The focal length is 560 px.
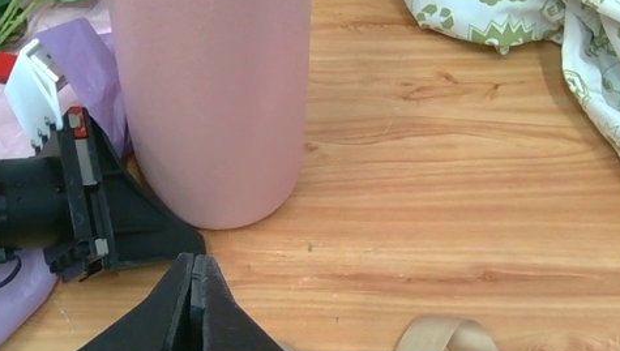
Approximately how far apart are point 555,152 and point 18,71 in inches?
15.77

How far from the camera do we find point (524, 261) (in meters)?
0.419

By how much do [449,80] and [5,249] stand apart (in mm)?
378

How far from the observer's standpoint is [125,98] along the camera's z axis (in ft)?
1.080

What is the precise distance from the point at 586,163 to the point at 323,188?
0.206 meters

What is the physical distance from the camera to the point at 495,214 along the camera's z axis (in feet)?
1.434

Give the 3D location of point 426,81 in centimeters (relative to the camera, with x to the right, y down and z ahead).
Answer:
(9.6, -8.0, 50.2)

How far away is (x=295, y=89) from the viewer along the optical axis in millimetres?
333

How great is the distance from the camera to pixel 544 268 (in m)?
0.418

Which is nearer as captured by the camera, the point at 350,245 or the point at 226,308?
the point at 226,308

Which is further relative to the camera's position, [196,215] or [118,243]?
[196,215]

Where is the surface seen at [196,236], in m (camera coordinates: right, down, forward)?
(-0.080, 0.043, 0.382)

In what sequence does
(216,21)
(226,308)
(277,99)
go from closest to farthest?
(226,308) → (216,21) → (277,99)

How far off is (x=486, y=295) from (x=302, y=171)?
15.6cm

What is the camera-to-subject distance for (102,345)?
0.082 metres

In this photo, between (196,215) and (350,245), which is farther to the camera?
(350,245)

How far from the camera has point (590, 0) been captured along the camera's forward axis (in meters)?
0.449

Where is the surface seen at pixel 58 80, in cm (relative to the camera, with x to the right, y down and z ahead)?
(-15.8, -6.0, 33.4)

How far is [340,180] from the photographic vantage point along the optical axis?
44.0cm

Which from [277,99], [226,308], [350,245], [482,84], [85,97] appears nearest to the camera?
[226,308]

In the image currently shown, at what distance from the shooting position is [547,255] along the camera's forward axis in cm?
42.3

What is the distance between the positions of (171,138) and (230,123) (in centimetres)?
3.9

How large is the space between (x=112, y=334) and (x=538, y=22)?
0.494 metres
